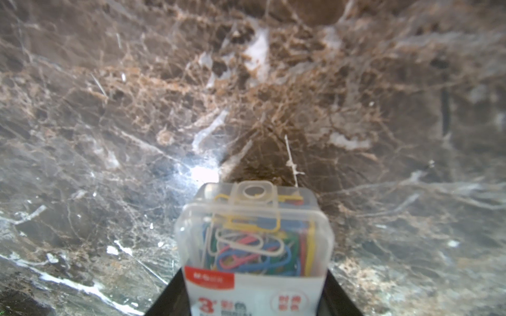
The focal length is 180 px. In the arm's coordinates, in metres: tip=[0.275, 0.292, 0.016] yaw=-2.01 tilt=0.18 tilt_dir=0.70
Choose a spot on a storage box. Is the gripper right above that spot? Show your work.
Storage box: pixel (261, 216)
Going straight down, the gripper lands at: (254, 248)
Gap right in the picture ≈ 0.006 m
Gap up in the picture ≈ 0.047 m
Picture right, in the arm's axes = (cos(yaw), sin(yaw)) = (cos(-2.01), sin(-2.01)) = (-0.425, -0.905)
Picture up, in the arm's axes = (-sin(yaw), cos(yaw)) = (0.905, -0.425)
Move = gap right * picture right + gap up * picture up = 0.006 * (-0.425, -0.905) + 0.047 * (0.905, -0.425) = (0.040, -0.025) m
Goal = tip + move = (0.275, 0.292) + (0.040, -0.025) = (0.315, 0.267) m
Distance to move = sqrt(0.040^2 + (-0.025)^2) = 0.047 m
Lined up (within 0.02 m)? 0.047 >= 0.02, so no
